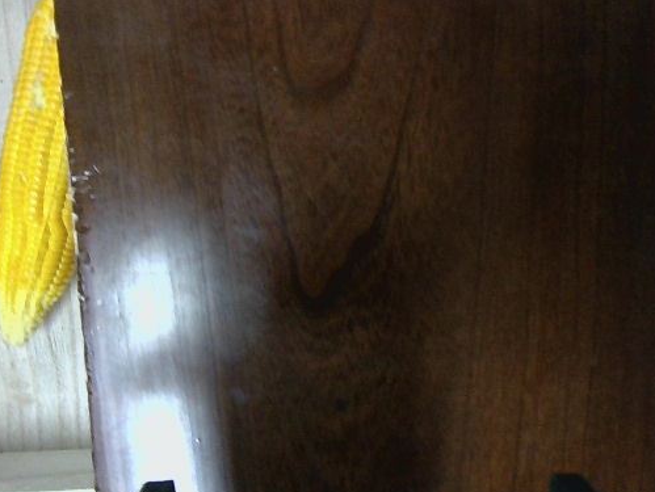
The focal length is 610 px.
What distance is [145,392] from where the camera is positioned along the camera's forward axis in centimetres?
25.9

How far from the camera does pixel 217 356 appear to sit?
0.259 m

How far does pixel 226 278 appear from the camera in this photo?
25.7cm

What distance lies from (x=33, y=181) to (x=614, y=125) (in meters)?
0.265

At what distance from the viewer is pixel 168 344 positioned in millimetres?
258

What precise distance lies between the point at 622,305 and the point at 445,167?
0.322 ft

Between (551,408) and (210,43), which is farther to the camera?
(551,408)

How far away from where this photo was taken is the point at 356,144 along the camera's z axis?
25.5cm

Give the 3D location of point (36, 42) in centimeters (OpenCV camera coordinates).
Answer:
(-13.8, -9.6, 28.8)

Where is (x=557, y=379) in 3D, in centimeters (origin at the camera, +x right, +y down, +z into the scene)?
(10.1, 5.9, 26.7)

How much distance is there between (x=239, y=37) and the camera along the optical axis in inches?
9.78

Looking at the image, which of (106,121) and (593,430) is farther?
(593,430)

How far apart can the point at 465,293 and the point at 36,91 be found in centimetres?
22.1

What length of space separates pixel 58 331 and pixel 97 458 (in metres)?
0.109

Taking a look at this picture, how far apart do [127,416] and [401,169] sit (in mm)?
158

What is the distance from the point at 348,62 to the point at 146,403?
0.168 meters

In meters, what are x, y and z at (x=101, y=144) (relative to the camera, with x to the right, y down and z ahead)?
(-0.093, -0.041, 0.249)

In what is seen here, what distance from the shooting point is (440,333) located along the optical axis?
0.263m

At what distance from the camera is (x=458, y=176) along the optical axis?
0.845 feet

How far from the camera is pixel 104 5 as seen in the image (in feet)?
0.802
